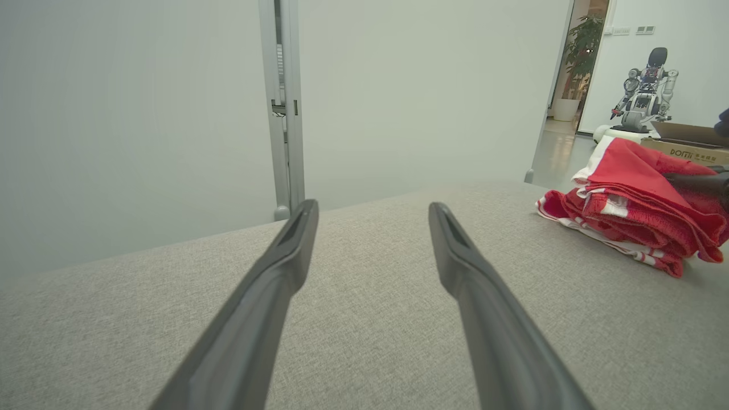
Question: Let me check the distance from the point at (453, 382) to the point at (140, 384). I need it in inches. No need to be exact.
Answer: 7in

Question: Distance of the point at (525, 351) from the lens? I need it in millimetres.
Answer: 58mm

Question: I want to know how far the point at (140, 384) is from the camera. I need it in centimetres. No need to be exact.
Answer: 16cm

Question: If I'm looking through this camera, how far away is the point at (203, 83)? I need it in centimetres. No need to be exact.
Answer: 55cm

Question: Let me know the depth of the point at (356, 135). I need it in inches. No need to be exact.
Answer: 30in

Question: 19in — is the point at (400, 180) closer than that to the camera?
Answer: no

